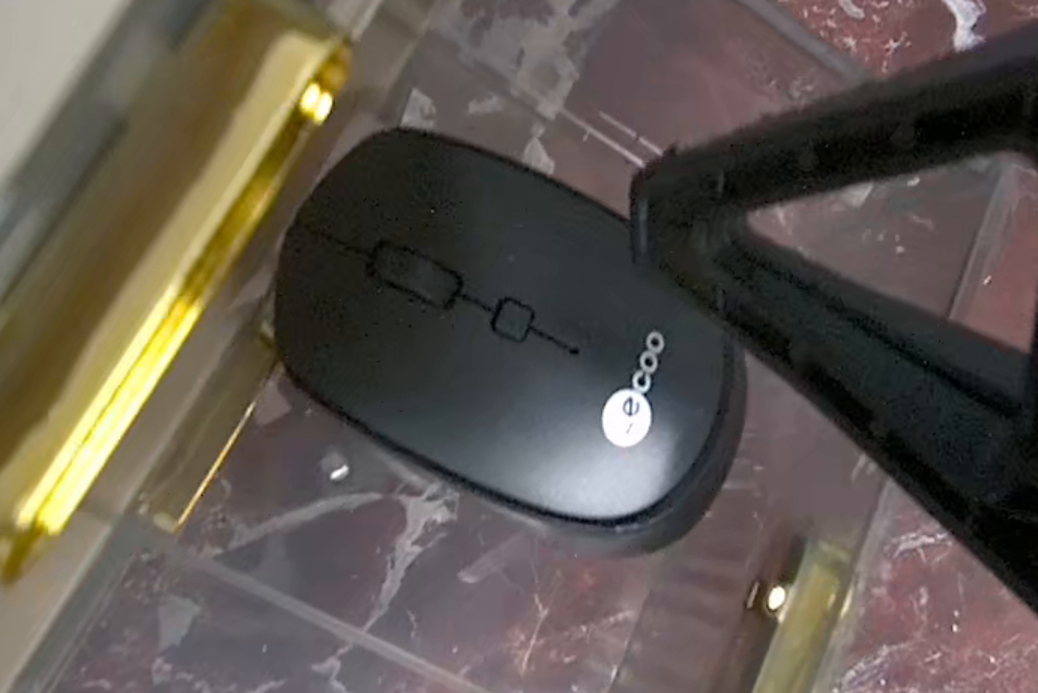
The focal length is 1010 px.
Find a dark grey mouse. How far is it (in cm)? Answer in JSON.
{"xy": [479, 329], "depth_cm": 18.0}
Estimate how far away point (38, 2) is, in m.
0.061
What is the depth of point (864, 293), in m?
0.146
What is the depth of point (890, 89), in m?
0.120
